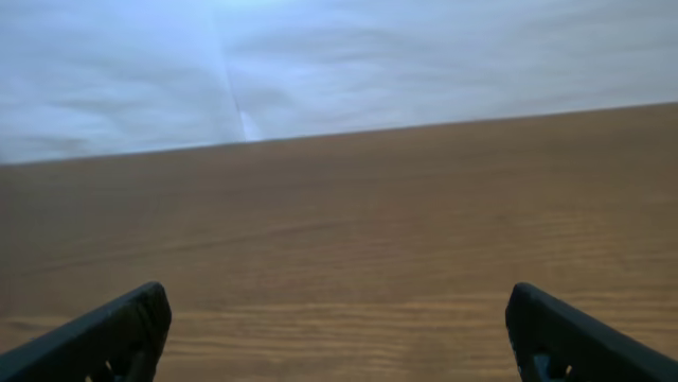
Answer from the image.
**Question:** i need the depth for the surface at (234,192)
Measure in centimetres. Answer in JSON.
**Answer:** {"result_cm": 51.0}

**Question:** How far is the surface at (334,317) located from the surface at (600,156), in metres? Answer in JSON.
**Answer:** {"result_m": 0.438}

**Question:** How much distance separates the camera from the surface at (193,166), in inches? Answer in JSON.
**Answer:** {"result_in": 23.6}

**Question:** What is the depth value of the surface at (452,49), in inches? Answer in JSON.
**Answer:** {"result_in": 21.8}

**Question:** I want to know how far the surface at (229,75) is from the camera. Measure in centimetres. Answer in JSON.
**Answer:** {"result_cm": 59.0}

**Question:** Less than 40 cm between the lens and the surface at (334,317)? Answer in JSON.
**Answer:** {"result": true}

